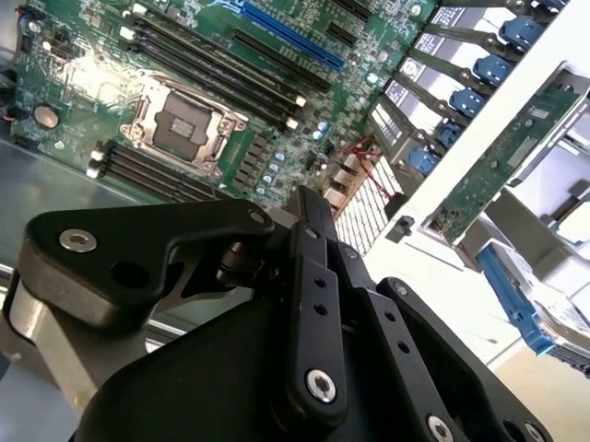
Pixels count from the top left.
The distance from the camera to the gpu at (x=489, y=175) comes out to 31.5 cm.
From the lens, the surface at (x=382, y=64) is about 30.6 cm away.
The straight-line distance between the gpu at (x=489, y=175) and the surface at (x=276, y=222) is 26.3 cm.
In this image, the depth of the surface at (x=216, y=101) is roughly 32.1 cm.
In this image, the depth of the surface at (x=276, y=222) is roughly 12.3 cm.
Comparing the surface at (x=584, y=133) with the surface at (x=420, y=244), the nearer to the camera is the surface at (x=584, y=133).
Depth-wise, the surface at (x=356, y=150) exceeds the surface at (x=497, y=396) by 24.8 cm.
